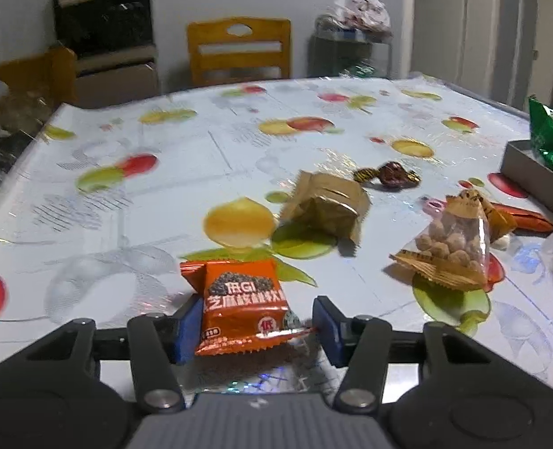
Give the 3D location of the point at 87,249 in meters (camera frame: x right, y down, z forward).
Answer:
(-0.137, 0.018, 0.212)

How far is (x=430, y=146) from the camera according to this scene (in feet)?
1.23

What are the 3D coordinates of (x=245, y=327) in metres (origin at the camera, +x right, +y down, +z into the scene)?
(-0.013, 0.044, 0.137)

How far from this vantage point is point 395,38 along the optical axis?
59.88 inches

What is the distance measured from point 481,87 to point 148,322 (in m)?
2.66

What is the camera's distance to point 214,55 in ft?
3.82

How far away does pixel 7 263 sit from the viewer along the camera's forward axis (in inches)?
7.16

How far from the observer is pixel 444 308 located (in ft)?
0.57

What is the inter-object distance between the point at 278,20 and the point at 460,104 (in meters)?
0.90

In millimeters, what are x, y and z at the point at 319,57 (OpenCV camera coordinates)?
(212, -788, 1421)

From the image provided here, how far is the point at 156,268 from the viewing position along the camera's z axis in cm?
20.1

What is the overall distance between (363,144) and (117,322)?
0.31 metres

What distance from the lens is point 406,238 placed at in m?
0.23

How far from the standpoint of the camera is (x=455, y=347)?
0.271 ft

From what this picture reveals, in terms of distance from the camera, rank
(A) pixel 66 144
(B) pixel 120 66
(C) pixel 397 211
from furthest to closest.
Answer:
1. (B) pixel 120 66
2. (A) pixel 66 144
3. (C) pixel 397 211

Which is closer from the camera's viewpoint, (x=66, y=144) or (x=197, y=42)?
(x=66, y=144)

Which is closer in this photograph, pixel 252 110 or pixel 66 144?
pixel 66 144

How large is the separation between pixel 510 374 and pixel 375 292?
0.424 ft

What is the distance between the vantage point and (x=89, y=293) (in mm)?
178

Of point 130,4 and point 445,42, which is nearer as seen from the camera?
point 130,4

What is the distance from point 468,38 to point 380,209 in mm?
2534

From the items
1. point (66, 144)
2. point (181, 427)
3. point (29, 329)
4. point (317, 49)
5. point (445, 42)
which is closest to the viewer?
point (181, 427)

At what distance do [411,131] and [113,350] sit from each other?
43.7cm
